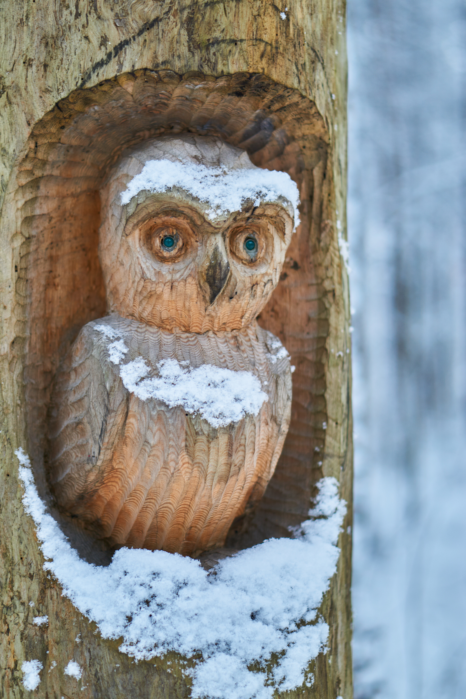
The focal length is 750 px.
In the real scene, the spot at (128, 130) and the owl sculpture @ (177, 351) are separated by 18.3 cm, point to point.
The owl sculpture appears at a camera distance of 57.0 cm.
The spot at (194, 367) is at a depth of 56.4 cm.
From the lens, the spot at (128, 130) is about 59.9 cm away.
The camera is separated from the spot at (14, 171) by 54.7 cm.
